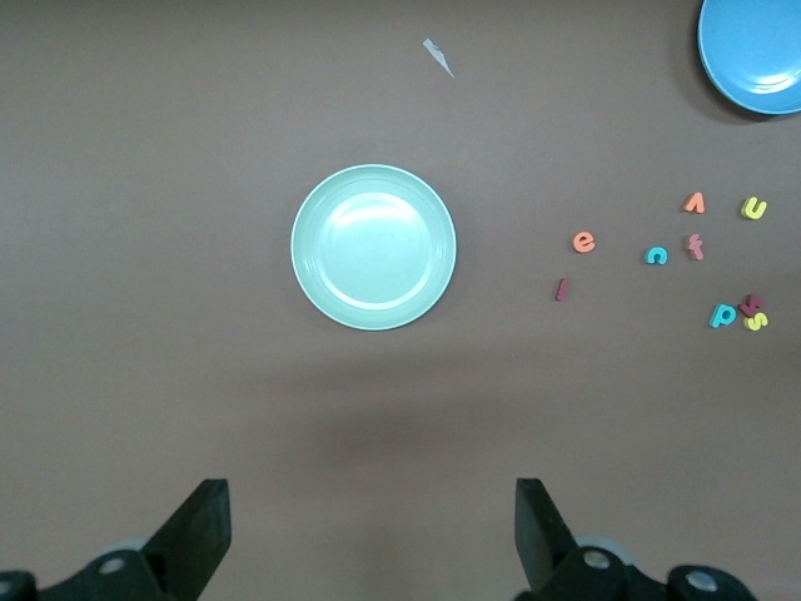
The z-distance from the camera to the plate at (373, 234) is 60 cm.
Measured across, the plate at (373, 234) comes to 20 cm.
